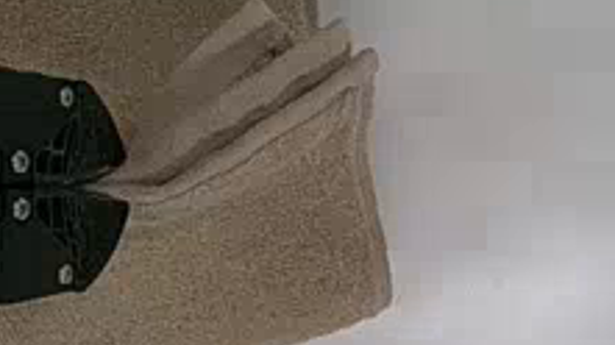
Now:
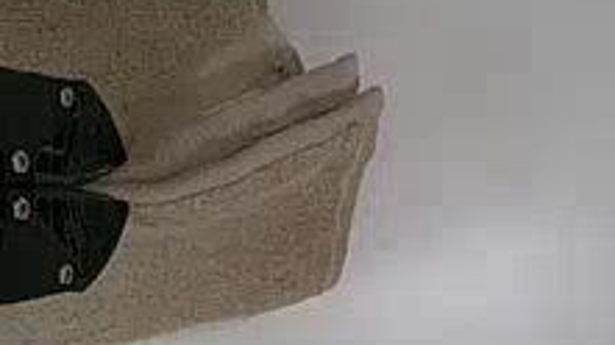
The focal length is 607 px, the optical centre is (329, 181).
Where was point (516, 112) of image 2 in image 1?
[588, 119]
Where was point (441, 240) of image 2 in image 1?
[510, 261]
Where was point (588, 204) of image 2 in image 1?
out of view
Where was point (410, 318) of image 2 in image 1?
out of view
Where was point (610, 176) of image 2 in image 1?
out of view
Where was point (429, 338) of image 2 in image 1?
out of view
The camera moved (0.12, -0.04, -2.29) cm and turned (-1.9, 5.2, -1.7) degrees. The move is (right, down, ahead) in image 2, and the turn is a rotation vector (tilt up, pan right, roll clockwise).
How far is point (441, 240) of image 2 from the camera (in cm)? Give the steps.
In image 1: (510, 261)
Lens distortion: small
Corrected for the turn = (510, 261) rotated by (1.9, -5.2, 1.7) degrees = (449, 243)
Parallax in x = 449 - 441 = 8 px, too small to triangulate
Estimated depth ≈ 40.5 cm
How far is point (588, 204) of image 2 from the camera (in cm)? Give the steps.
In image 1: out of view, so can't triangulate
Estimated depth ≈ 44.4 cm
